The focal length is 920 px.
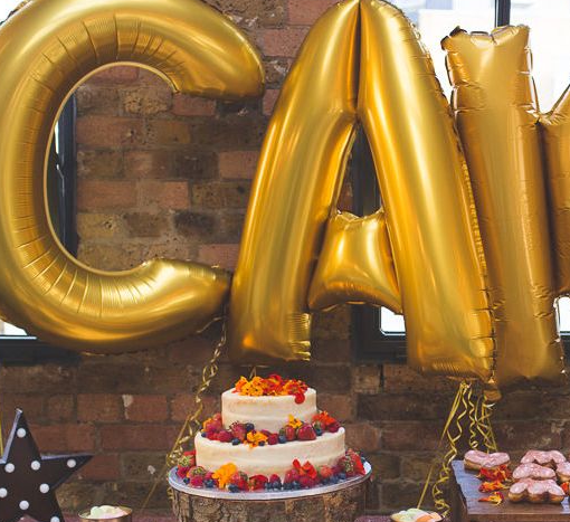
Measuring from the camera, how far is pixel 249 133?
1.95 metres

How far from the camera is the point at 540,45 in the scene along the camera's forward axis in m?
1.99

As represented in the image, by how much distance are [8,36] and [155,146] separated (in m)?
0.43

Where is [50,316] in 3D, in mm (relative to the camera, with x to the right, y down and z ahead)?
(-413, 99, 1632)

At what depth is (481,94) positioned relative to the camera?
5.31ft

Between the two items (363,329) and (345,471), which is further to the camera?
(363,329)

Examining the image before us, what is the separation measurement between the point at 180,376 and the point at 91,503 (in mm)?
348

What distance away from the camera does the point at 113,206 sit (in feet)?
6.45

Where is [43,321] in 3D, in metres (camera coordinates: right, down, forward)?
(-0.43, 0.11, 1.64)

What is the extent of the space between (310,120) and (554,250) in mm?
501

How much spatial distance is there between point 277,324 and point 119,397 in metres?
0.49

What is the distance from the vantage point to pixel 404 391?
197cm

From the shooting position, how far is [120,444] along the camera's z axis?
2.00 meters

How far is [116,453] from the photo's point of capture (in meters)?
2.00

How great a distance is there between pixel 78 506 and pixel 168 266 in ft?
2.14

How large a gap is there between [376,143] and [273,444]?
1.83ft

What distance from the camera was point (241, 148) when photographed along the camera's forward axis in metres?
1.95

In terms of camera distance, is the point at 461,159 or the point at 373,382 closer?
the point at 461,159

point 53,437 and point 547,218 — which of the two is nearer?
point 547,218

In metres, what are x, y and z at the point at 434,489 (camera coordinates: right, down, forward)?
(0.33, 0.50, 1.98)

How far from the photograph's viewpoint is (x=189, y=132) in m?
1.96
